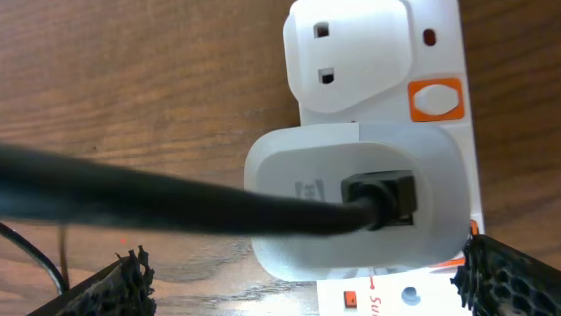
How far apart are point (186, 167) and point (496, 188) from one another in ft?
0.495

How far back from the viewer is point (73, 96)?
19.9cm

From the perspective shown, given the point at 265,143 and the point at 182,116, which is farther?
the point at 182,116

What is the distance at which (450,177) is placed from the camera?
89 mm

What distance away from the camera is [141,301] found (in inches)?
3.67

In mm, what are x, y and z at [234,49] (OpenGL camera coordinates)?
(-24, 57, -170)

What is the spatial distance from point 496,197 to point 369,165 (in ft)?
0.273

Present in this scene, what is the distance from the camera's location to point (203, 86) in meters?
0.175

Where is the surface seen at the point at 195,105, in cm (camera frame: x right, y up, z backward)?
(-4.6, 2.9, -17.6)

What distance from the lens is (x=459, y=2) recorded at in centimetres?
14.0

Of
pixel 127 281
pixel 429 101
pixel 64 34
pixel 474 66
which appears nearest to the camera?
pixel 127 281

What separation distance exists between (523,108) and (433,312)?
9.3cm

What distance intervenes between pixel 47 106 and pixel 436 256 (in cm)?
23.0

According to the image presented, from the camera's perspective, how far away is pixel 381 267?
9.3cm

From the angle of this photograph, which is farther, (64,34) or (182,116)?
(64,34)

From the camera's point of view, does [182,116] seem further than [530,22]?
Yes

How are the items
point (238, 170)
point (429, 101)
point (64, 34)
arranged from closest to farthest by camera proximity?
point (429, 101) < point (238, 170) < point (64, 34)

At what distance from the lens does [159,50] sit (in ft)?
0.599

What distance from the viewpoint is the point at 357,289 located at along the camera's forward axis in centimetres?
12.8

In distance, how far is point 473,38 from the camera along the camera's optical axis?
138 millimetres

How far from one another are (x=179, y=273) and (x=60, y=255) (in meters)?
0.083

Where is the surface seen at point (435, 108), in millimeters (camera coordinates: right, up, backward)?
(58, 19, -118)

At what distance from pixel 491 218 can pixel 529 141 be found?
0.120ft
